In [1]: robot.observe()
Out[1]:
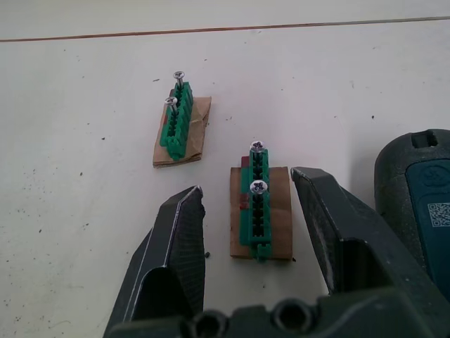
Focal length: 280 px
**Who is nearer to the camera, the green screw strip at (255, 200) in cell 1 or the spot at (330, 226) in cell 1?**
the spot at (330, 226) in cell 1

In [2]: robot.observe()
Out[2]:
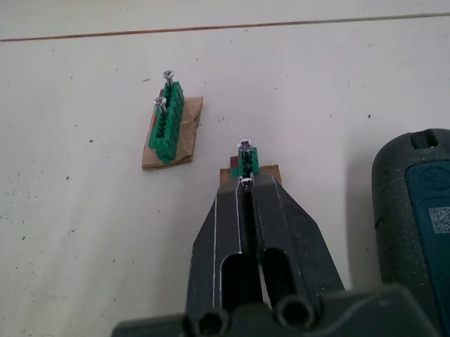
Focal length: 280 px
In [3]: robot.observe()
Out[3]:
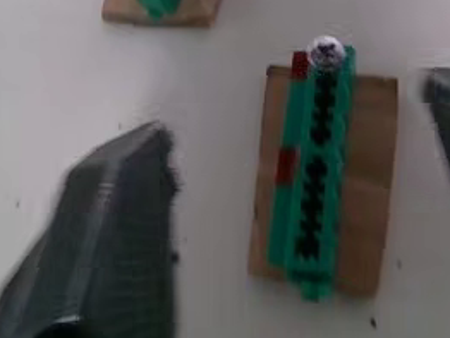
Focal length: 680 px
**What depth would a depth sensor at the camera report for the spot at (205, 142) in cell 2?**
13.1 cm

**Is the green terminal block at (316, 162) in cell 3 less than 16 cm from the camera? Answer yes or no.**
yes

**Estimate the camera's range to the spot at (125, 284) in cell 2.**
9.9 cm

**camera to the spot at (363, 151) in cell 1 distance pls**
12.7 cm

